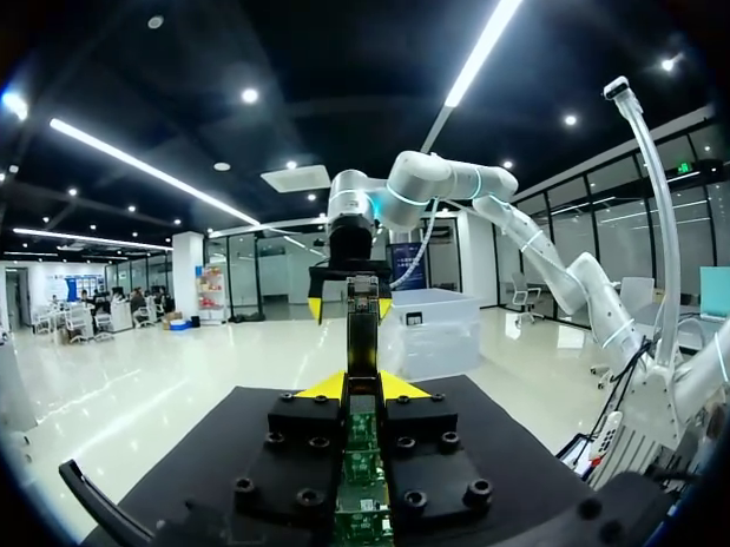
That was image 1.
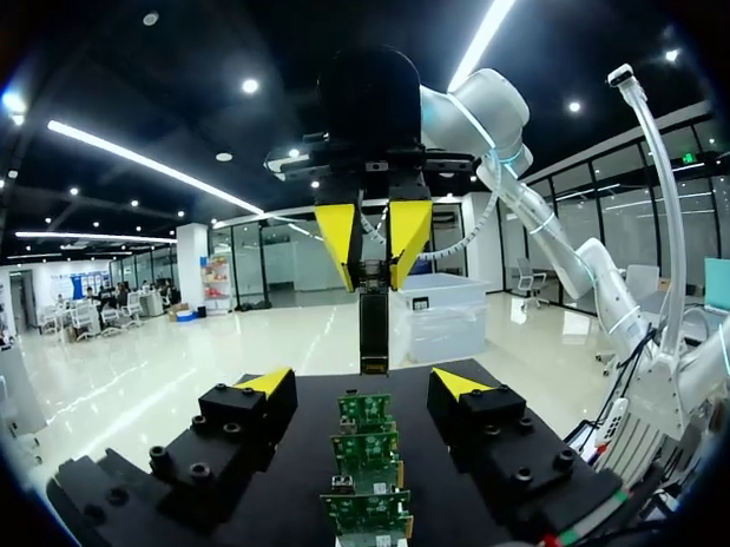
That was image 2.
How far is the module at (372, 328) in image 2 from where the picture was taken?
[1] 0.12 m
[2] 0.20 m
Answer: [1] 0.12 m
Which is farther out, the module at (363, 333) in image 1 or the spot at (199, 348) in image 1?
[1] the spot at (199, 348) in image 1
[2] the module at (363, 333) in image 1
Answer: [1] the spot at (199, 348) in image 1
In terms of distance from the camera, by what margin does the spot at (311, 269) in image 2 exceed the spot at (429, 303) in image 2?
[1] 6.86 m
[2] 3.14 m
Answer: [2] 3.14 m
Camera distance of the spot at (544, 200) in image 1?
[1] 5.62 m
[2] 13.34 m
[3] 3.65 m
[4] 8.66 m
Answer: [3] 3.65 m
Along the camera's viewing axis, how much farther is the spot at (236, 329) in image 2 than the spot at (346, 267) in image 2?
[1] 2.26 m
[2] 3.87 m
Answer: [2] 3.87 m
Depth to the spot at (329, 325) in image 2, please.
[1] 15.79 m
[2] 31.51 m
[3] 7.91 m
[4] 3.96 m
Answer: [4] 3.96 m
